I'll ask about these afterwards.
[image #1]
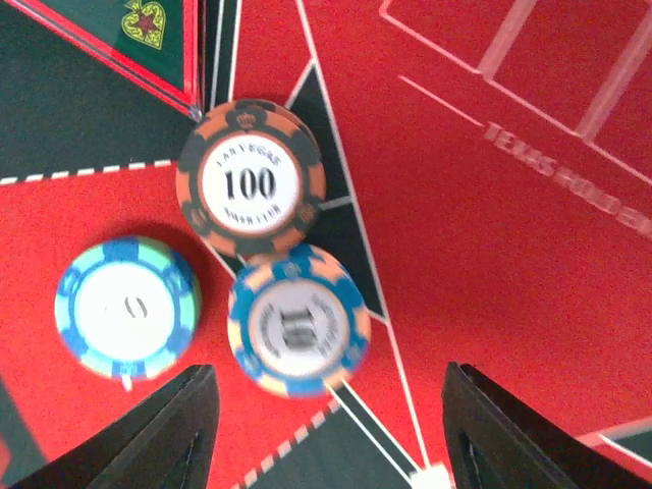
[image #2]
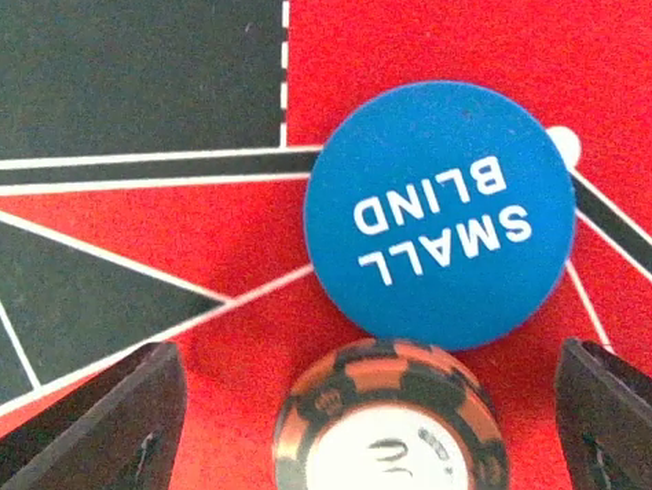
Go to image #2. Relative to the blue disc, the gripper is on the left.
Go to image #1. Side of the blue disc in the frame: left.
